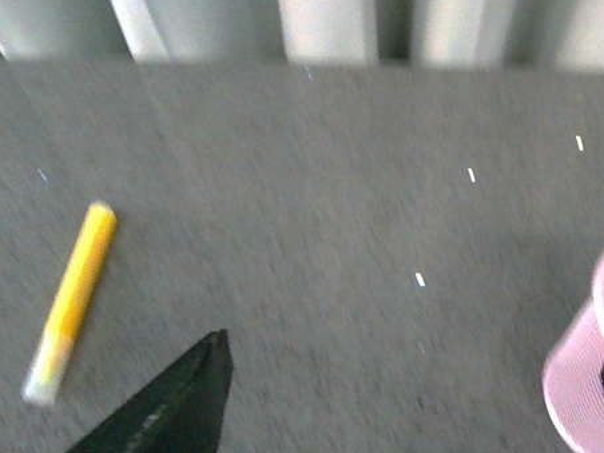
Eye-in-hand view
The span of the yellow marker from edge to edge is 0.018 m.
The physical length of the yellow marker comes to roughly 0.132 m.
The yellow marker is at a depth of 0.310 m.
